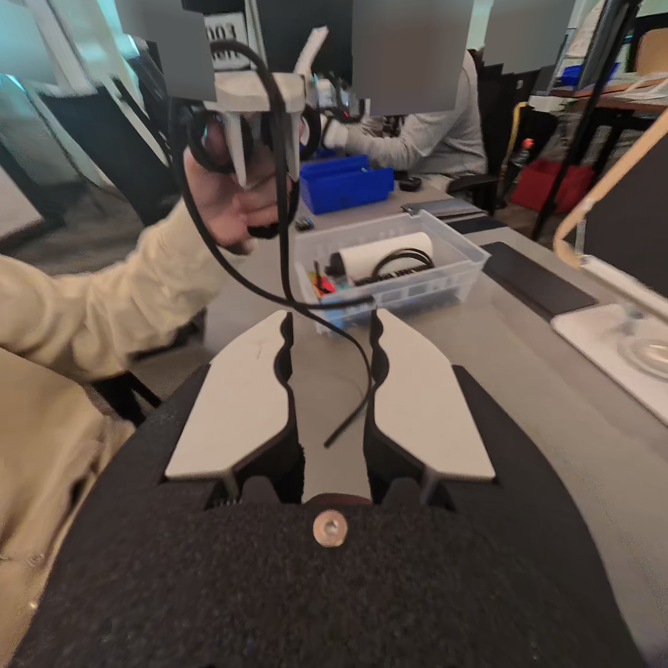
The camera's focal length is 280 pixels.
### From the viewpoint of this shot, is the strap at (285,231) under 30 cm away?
Yes

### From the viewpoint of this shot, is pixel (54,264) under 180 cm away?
No

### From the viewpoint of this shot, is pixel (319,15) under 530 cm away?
Yes

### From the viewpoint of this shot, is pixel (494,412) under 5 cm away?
No

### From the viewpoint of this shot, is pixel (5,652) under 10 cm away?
No

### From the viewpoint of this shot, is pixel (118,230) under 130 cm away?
No

